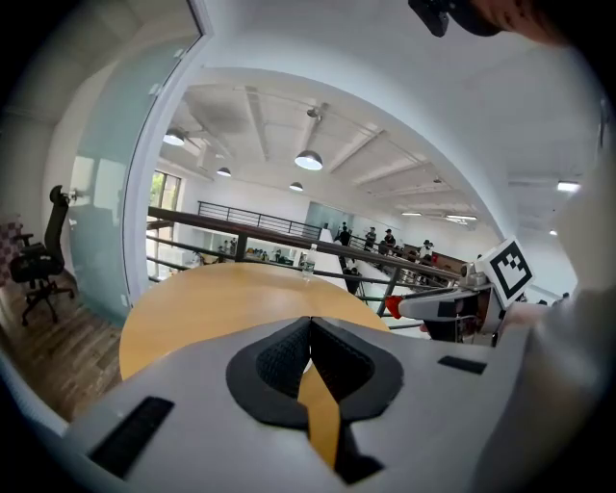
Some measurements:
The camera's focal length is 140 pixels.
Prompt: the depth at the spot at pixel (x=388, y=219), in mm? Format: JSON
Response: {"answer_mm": 7654}

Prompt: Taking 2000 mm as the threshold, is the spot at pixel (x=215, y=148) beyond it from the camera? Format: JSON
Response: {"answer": true}

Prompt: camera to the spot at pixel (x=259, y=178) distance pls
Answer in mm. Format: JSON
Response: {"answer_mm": 6234}

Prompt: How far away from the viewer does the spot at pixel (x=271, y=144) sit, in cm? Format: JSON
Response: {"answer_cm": 485.1}

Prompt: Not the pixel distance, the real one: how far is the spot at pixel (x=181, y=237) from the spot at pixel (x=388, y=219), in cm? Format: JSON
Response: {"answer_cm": 1026.2}

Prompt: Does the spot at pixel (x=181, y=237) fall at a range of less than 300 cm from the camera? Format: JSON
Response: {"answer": false}

